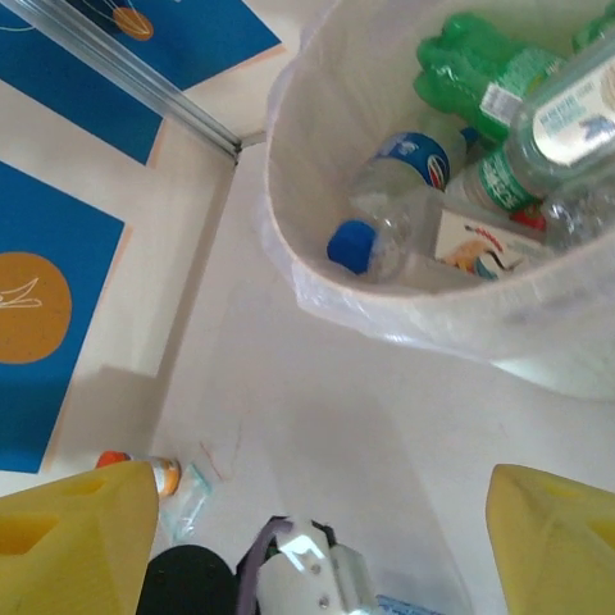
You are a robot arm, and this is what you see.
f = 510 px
which object is farther from the fingertips, the green label located at x=499, y=180 or the blue-capped bottle located at x=424, y=154? just the name please. Format: JSON
Answer:
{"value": "blue-capped bottle"}
Gripper to the right of the white printed label located at x=587, y=115? Format: JSON
Answer:
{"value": false}
The blue-capped bottle located at x=424, y=154 is where the white printed label located at x=587, y=115 needs to go. Does it have to move closer to the camera or farther from the camera? Format: JSON
Answer:
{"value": "farther"}
